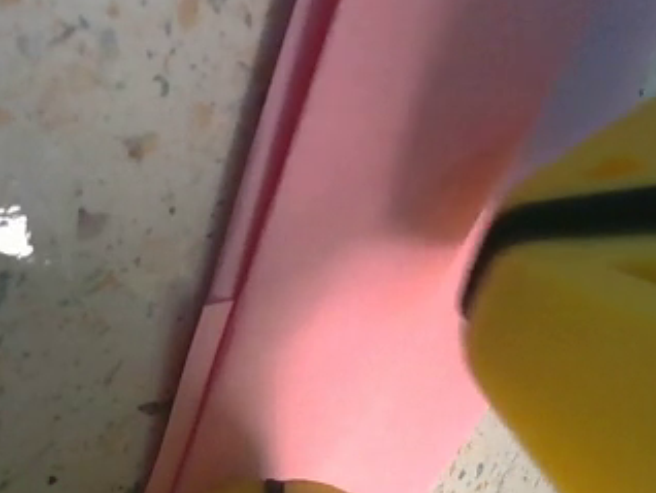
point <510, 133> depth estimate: 0.114 metres
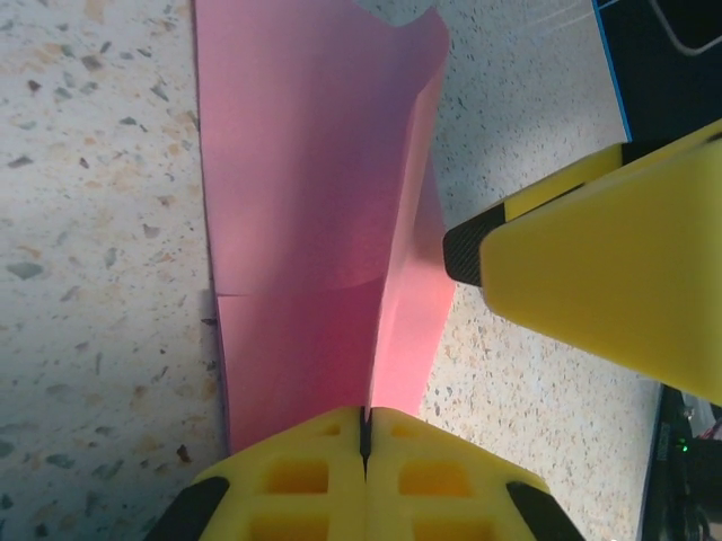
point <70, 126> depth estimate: 0.077 metres
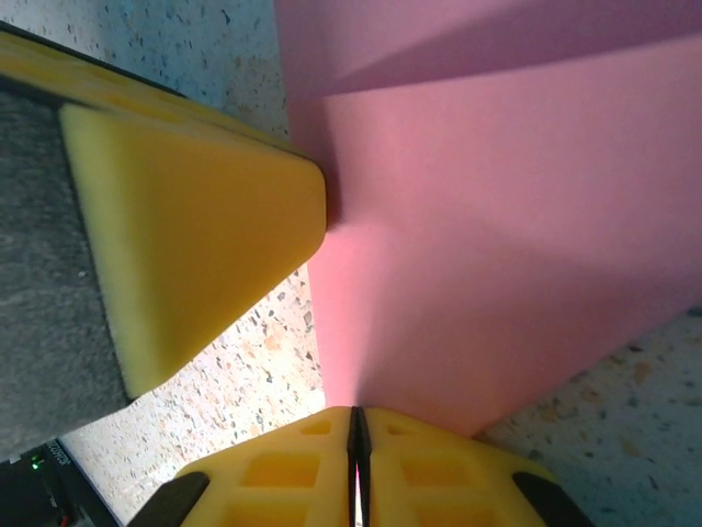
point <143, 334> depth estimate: 0.051 metres
